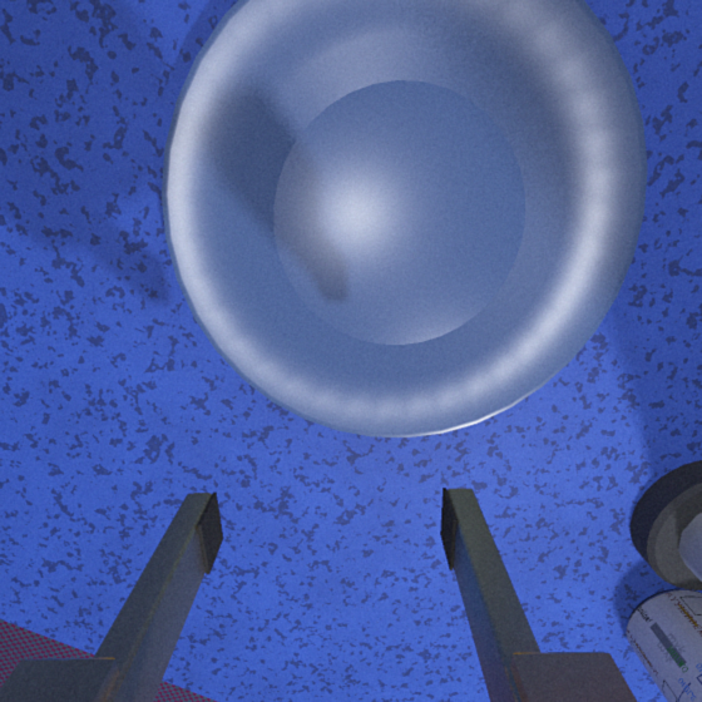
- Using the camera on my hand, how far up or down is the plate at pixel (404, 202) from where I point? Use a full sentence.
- For the arm to point straight at the plate, its up/down shift in the gripper's own frame is 9.8 centimetres up.
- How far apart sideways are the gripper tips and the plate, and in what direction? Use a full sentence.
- The sideways correction needed to align the end effector with the plate is 3.3 centimetres right.
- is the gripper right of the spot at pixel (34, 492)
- yes
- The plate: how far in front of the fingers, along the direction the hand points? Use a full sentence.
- Along where the gripper points, the separation between its tips and the plate is 11.3 centimetres.
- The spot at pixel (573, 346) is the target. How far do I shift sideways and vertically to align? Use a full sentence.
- Relative to where the gripper currently aims, the spot at pixel (573, 346) lies 12.2 centimetres right and 2.7 centimetres up.
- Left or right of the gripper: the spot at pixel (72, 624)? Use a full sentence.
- For alignment with the spot at pixel (72, 624), the direction of travel is left.
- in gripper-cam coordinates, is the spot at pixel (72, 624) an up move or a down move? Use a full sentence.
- In the camera picture, the jaws need to travel toward the spot at pixel (72, 624) by going down.
